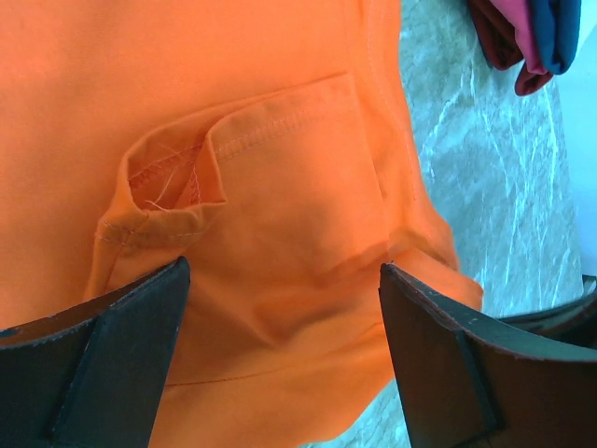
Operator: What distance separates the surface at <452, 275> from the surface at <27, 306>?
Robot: 228 mm
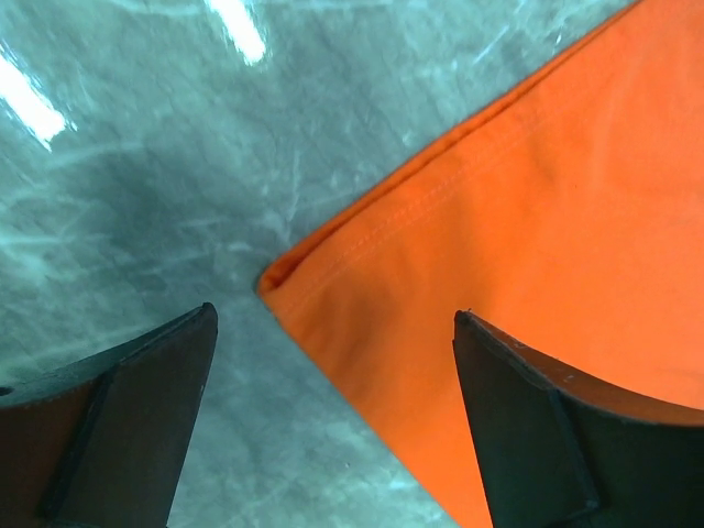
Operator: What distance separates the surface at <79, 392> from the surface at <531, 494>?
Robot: 89 mm
